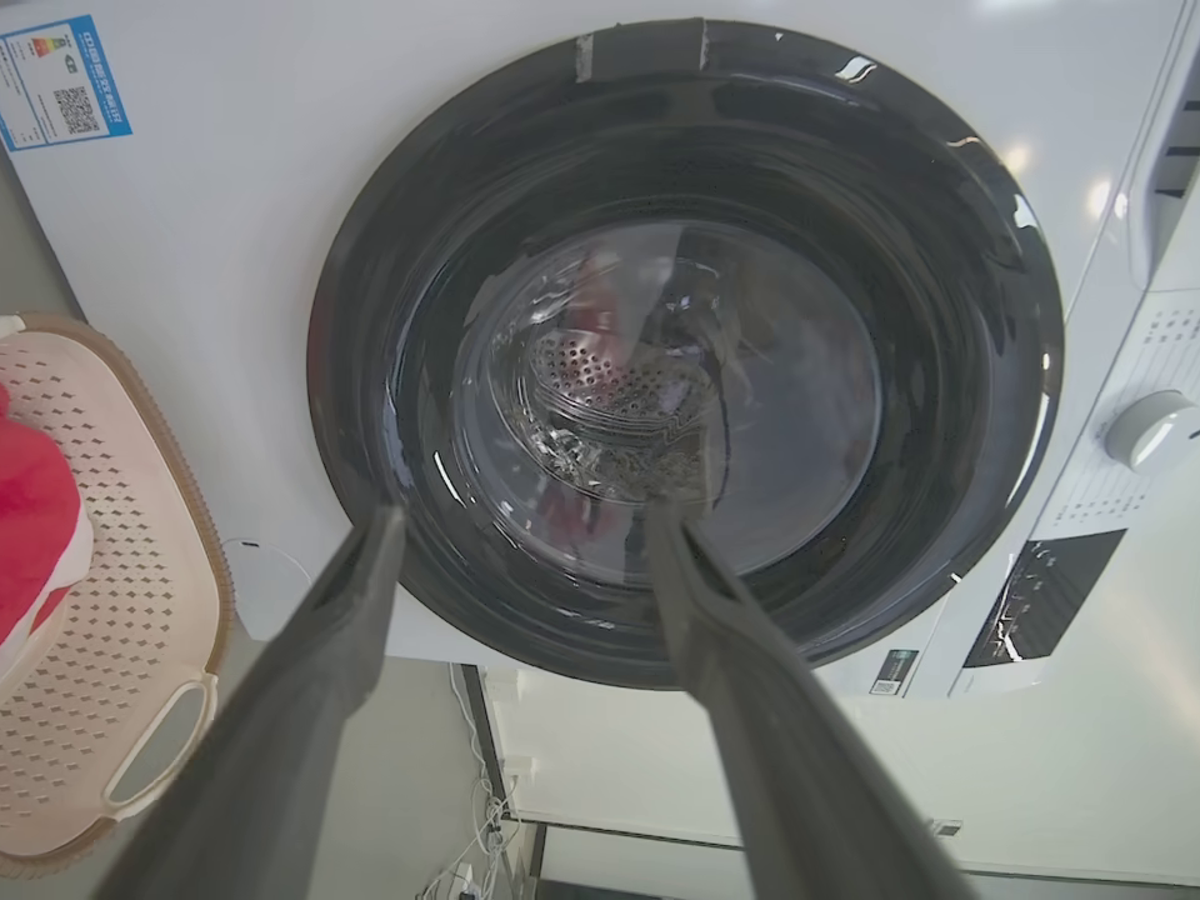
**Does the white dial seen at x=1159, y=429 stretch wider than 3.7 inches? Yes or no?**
No

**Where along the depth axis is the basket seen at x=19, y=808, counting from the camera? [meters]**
0.353

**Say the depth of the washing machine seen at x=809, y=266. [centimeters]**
36.0

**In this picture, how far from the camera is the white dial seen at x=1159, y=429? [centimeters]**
37.4

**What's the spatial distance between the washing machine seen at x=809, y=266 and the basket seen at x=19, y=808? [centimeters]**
58.2

